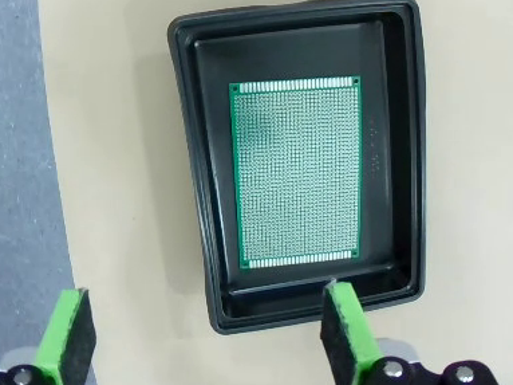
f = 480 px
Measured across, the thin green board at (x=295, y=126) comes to 8.0 centimeters.
